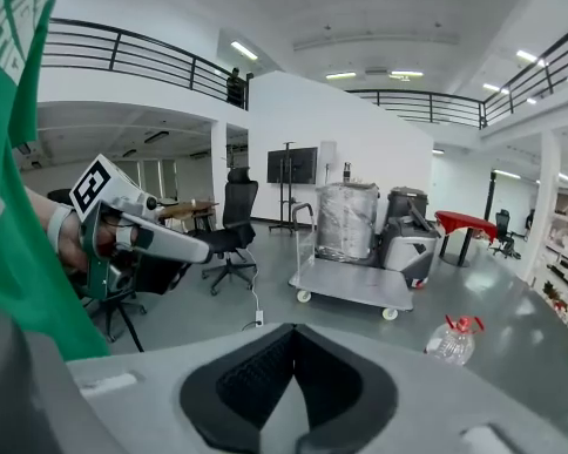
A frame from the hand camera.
Relative to the camera, the point at (421, 337) sits at a depth of 3.4ft.
The point at (364, 181) sits 10.3ft from the camera.
The distance from the camera to the point at (420, 178) exceeds that to the point at (404, 228) by 3.4ft.
A string stretched from the point at (421, 337) to the point at (364, 181) would measure 9.1ft.
Along the camera's viewing axis, the point at (369, 142) is 9.7ft out.
The camera is separated from the point at (243, 311) by 4.7ft.
The 3D distance between the point at (404, 228) and the point at (369, 142) comes to 6.9ft.
